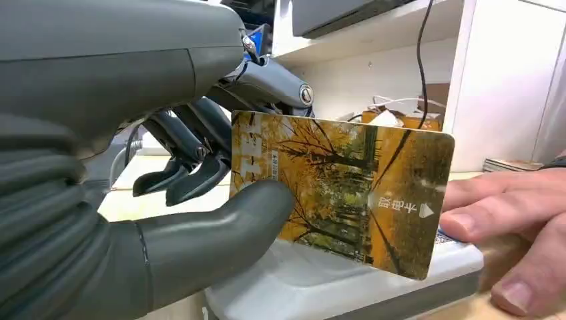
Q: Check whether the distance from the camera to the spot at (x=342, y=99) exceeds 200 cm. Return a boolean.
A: false
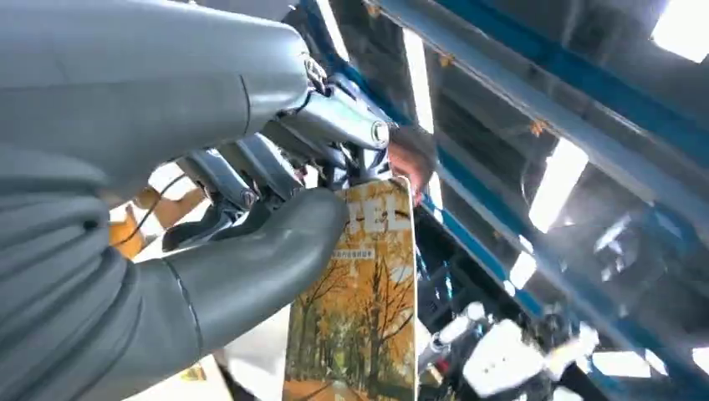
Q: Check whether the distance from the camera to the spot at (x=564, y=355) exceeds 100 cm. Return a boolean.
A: true
